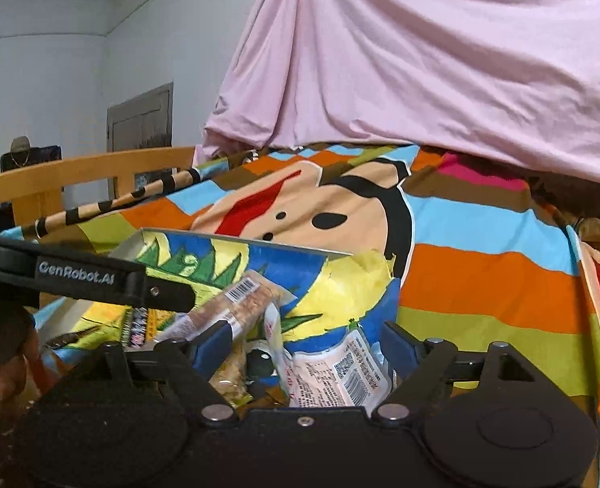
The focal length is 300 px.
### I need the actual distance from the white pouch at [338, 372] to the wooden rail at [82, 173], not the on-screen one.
about 60.8 cm

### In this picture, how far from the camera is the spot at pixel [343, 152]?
about 51.6 cm

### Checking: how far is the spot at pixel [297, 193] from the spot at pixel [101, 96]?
about 229.3 cm

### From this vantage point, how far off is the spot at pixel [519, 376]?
about 6.6 cm

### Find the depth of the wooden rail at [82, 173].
about 49.1 cm

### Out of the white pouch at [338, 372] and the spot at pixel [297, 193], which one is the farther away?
the spot at pixel [297, 193]

